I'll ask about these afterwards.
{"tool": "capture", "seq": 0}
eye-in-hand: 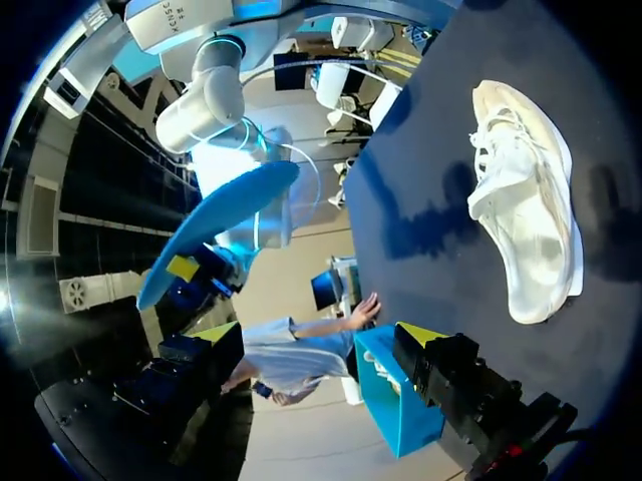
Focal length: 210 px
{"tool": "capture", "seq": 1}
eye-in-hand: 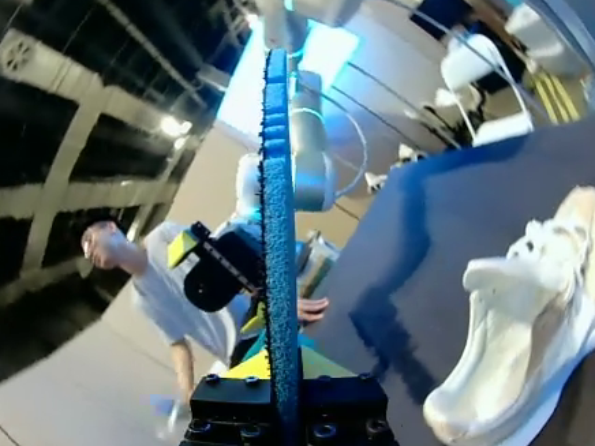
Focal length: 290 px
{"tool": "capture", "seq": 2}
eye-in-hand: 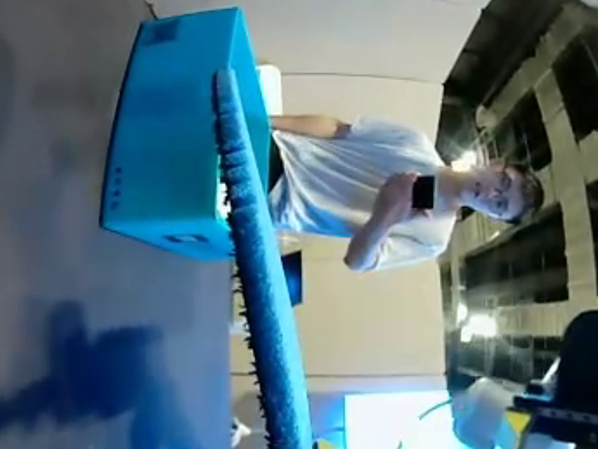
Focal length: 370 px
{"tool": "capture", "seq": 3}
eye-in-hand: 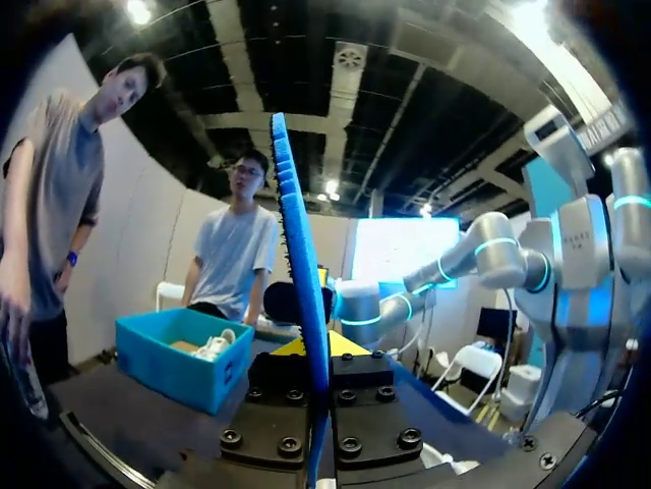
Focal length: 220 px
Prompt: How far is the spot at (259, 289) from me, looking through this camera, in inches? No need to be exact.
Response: 39 inches

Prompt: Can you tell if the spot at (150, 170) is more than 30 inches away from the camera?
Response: yep

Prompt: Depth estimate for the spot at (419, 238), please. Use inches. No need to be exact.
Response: 72 inches

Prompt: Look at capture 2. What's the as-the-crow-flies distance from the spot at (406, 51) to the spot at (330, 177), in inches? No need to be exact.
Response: 61 inches

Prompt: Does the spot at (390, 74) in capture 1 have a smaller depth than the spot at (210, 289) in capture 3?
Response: nope

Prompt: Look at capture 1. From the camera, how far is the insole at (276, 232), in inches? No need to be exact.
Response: 3 inches

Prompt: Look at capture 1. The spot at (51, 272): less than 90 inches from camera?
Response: nope

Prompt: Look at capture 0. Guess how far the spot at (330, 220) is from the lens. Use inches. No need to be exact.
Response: 93 inches

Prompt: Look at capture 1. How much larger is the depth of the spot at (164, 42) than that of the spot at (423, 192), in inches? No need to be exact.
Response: 108 inches

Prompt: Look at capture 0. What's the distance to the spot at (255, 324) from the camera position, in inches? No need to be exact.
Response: 92 inches

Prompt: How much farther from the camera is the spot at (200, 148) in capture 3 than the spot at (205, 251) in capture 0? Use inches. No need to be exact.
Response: 168 inches

